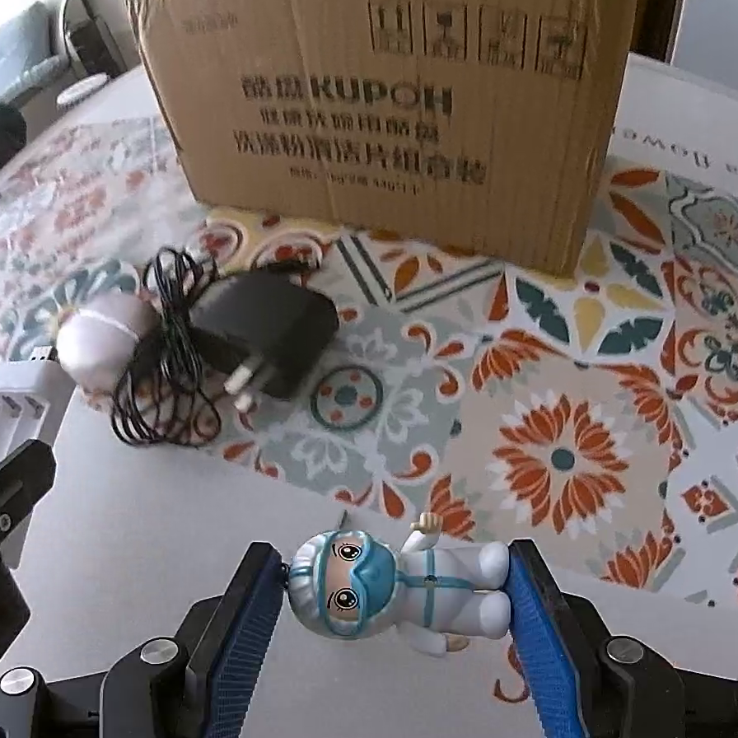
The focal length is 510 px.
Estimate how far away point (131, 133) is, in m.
0.37
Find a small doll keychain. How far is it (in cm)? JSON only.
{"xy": [348, 587], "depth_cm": 10.0}
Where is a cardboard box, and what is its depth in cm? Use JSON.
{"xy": [413, 82], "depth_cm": 16.9}
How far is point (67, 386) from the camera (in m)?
0.16
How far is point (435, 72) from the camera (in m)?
0.16
